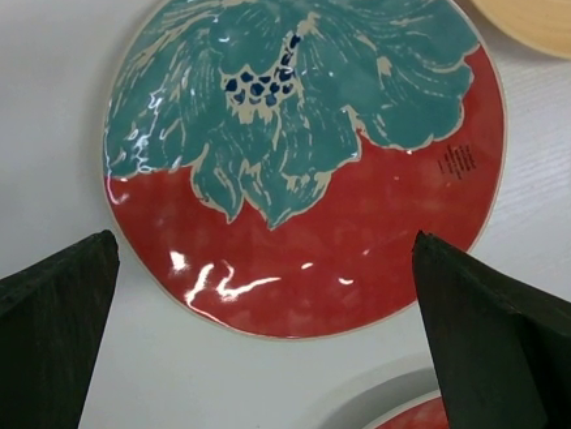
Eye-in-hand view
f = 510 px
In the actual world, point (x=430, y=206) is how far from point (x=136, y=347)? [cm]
20 cm
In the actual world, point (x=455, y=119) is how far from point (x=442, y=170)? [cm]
3 cm
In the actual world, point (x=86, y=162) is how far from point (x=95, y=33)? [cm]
7 cm
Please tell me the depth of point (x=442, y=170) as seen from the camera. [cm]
29 cm
